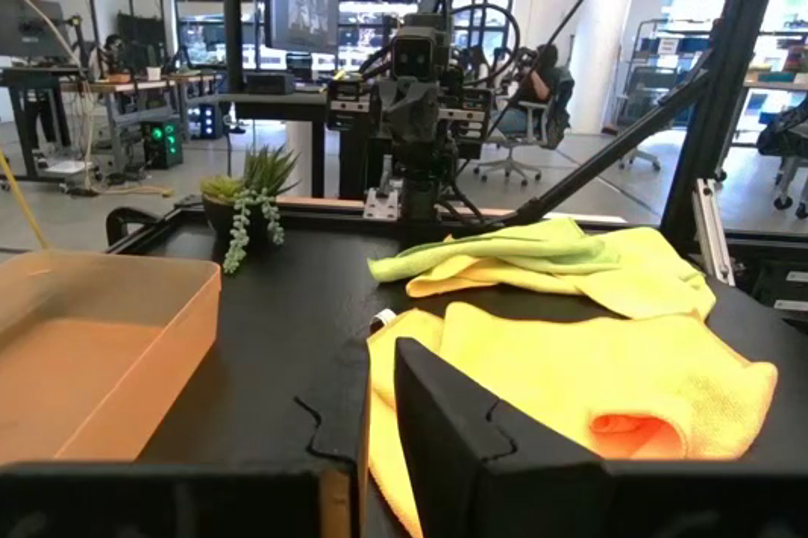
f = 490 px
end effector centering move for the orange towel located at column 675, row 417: right 188 mm, down 119 mm
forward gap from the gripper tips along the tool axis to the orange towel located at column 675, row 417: 145 mm
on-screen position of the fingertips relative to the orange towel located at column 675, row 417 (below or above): above
